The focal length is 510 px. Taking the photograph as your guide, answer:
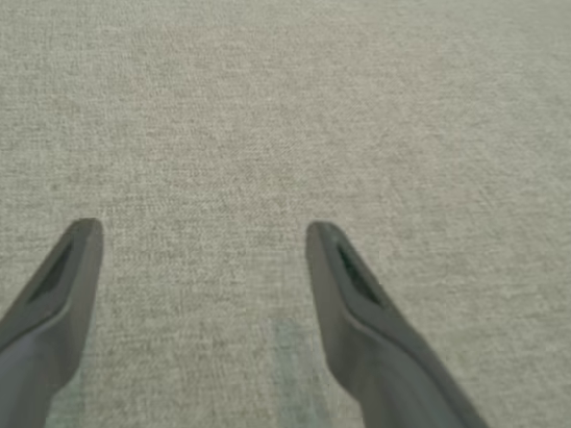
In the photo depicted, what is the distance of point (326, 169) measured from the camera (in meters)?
0.164

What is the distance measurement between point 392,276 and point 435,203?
35 mm

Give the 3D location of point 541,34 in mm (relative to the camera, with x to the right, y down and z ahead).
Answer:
(126, -90, 283)

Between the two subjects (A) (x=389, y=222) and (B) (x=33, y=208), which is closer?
(B) (x=33, y=208)

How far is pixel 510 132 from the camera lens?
0.201 meters

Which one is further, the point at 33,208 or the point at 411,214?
the point at 411,214

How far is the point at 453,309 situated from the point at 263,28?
0.498 feet

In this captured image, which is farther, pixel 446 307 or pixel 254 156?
pixel 254 156

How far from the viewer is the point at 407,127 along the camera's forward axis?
190 mm

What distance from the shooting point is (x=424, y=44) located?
0.246m

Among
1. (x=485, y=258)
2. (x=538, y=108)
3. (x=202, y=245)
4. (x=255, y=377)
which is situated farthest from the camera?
(x=538, y=108)

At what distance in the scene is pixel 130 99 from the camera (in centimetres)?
17.0

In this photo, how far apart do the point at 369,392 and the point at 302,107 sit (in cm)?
12.6

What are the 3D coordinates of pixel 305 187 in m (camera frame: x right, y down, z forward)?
(0.006, -0.008, 0.156)

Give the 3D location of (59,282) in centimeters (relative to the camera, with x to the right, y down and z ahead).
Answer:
(-3.8, 1.2, 8.2)

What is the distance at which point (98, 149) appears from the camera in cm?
14.8

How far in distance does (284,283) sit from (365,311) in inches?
1.87

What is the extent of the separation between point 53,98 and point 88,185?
0.150ft

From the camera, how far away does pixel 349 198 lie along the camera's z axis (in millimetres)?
157

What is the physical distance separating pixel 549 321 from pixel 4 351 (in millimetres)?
129

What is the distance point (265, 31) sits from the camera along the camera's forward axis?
0.228m

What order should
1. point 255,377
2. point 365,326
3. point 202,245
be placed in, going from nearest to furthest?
point 365,326, point 255,377, point 202,245

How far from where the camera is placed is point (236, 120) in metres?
0.173
